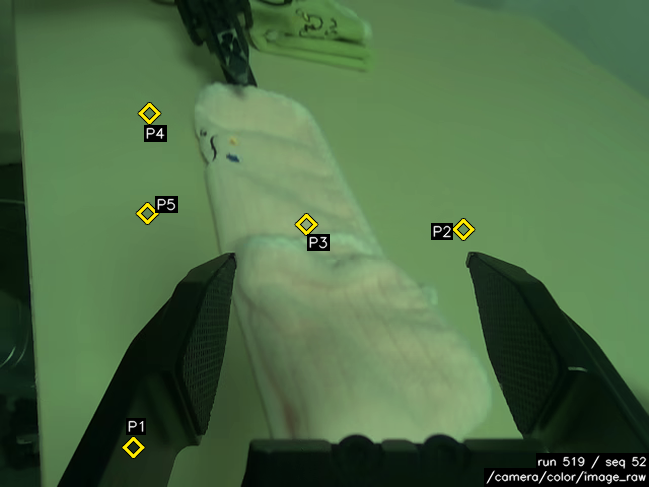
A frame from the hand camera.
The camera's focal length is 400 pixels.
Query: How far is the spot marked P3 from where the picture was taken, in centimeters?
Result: Depth: 30.4 cm.
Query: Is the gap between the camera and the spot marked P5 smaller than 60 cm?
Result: yep
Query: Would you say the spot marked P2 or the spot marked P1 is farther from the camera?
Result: That would be the spot marked P2.
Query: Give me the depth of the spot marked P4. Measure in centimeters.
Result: 33.8 cm.
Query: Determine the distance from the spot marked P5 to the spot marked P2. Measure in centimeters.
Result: I get 26.0 cm.
